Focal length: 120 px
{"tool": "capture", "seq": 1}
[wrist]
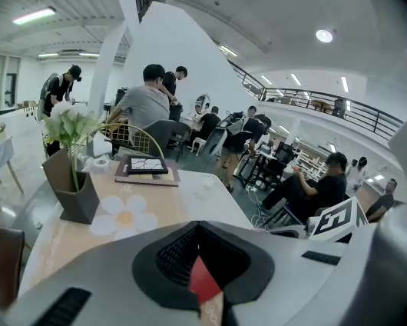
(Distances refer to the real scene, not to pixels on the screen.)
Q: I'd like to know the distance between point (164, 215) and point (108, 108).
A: Close to 2.91 metres.
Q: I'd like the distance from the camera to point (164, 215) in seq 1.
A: Around 0.30 metres.
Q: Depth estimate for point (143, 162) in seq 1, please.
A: 0.42 metres from the camera.
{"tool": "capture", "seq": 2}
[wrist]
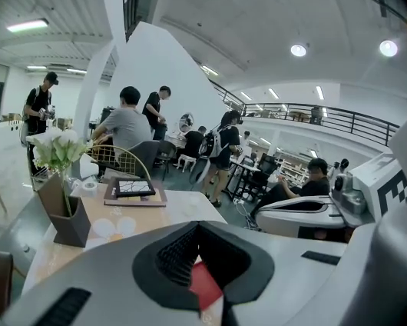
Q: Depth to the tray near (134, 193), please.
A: Looks like 0.38 metres.
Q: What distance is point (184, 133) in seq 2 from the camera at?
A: Roughly 3.39 metres.
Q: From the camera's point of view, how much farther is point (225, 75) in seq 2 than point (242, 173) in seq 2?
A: Around 2.16 metres deeper.
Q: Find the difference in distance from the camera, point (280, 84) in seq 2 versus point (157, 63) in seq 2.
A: by 1.51 metres
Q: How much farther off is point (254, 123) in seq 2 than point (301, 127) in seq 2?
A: It's 1.36 metres farther away.
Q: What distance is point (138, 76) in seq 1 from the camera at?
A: I'd say 2.09 metres.
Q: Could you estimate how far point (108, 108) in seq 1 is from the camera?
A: 1.96 metres from the camera.
